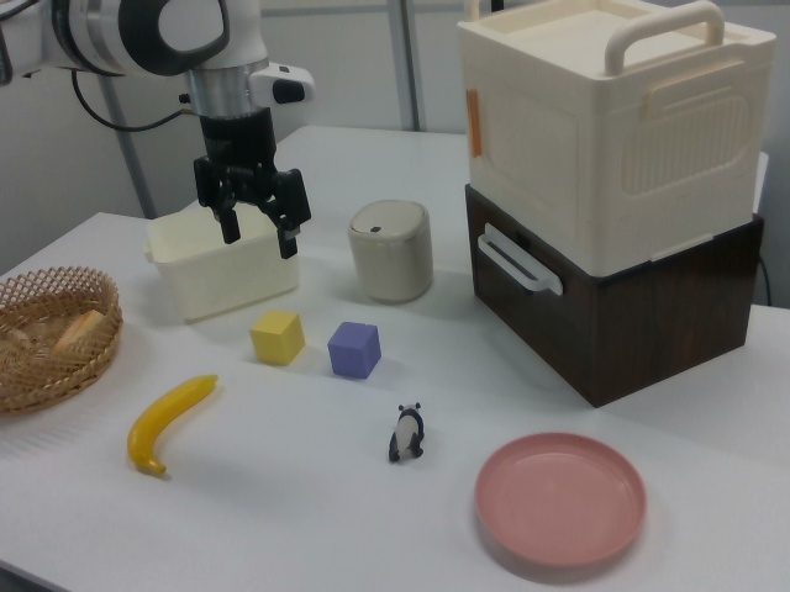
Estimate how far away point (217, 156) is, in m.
0.793
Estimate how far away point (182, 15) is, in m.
0.659
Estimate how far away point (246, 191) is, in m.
0.820
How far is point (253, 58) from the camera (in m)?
0.752
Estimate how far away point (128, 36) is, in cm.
64.3
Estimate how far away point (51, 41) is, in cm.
69.6
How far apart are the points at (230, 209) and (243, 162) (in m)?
0.110
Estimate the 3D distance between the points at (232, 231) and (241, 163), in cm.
12.7
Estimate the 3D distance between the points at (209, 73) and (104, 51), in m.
0.105
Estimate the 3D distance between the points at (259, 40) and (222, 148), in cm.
11.7
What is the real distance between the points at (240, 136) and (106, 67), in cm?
14.4
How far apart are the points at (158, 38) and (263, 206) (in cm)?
21.9
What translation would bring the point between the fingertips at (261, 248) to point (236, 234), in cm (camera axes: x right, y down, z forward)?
-3.4, -1.8, 2.2
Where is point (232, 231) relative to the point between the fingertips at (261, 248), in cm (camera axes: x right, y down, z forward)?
-3.7, -2.2, 1.6
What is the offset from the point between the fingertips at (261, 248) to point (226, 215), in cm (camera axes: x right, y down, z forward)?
-4.1, -4.0, 0.3
